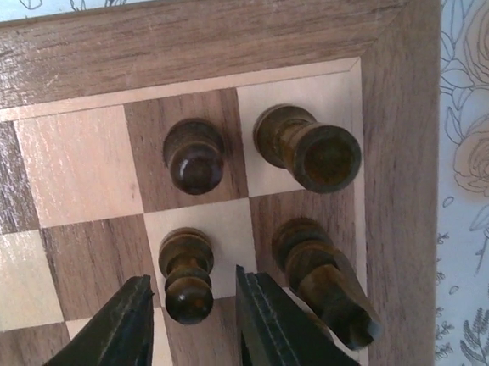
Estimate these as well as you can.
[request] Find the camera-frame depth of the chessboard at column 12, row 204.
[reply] 10.1 cm
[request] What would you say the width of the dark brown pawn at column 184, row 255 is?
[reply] 1.1 cm
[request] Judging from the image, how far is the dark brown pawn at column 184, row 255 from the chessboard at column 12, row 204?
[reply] 5.0 cm
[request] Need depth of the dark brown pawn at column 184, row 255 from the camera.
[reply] 9.6 cm
